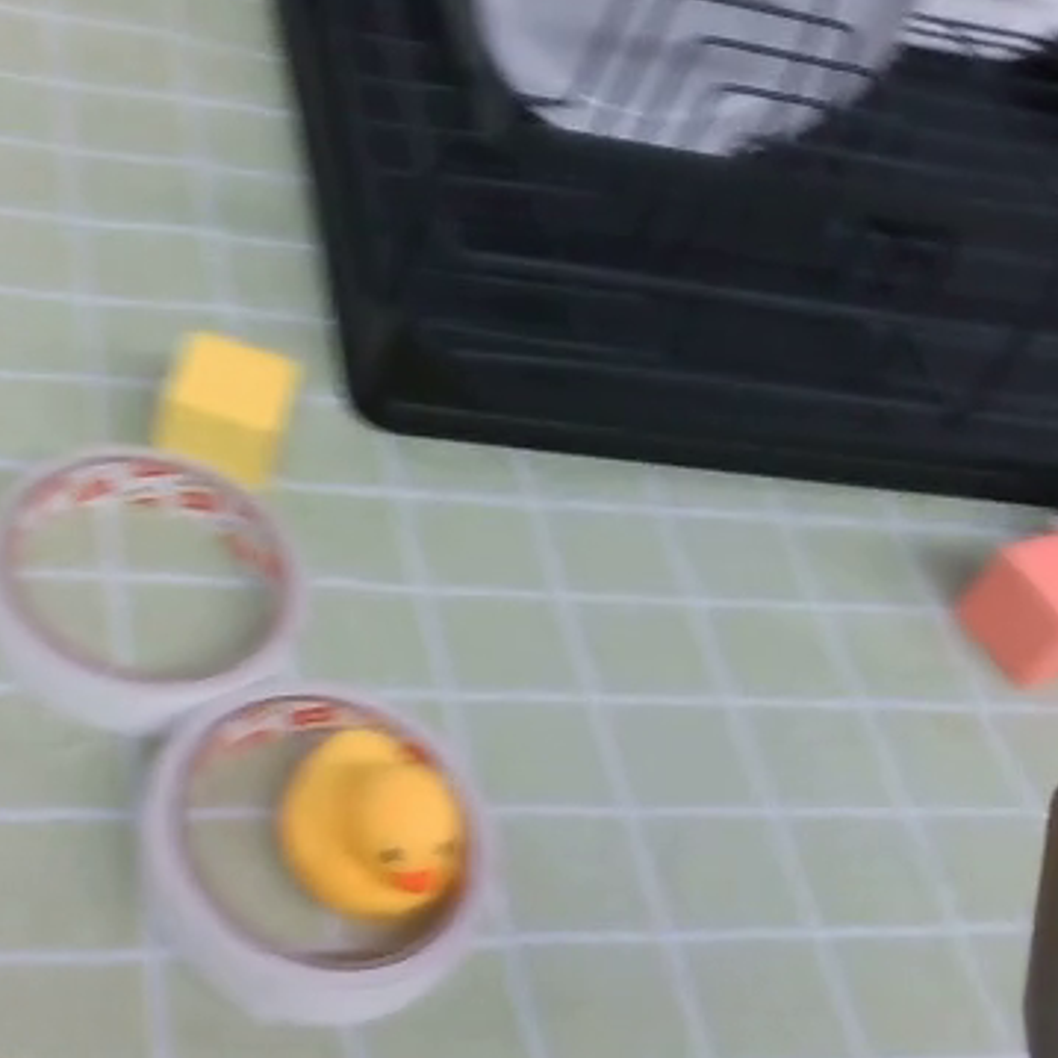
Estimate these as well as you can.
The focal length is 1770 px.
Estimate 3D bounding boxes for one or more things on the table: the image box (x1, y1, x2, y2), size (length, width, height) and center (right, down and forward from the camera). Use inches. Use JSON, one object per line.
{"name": "yellow block", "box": [150, 333, 301, 486], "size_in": [1.5, 1.3, 1.5], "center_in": [-3.8, -1.3, 21.8]}

